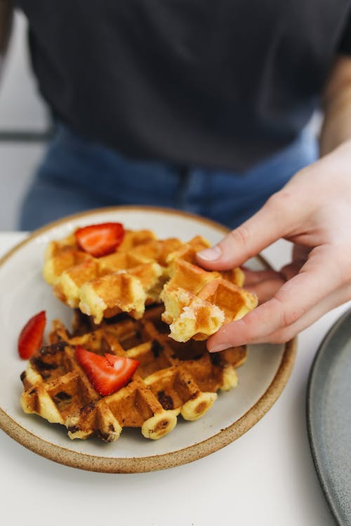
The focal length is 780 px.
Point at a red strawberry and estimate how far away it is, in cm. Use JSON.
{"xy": [106, 369], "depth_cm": 43.0}
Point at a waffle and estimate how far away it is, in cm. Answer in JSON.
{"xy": [145, 390], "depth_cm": 42.3}
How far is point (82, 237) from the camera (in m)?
0.492
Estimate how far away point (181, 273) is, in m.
0.447
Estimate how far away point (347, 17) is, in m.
0.594
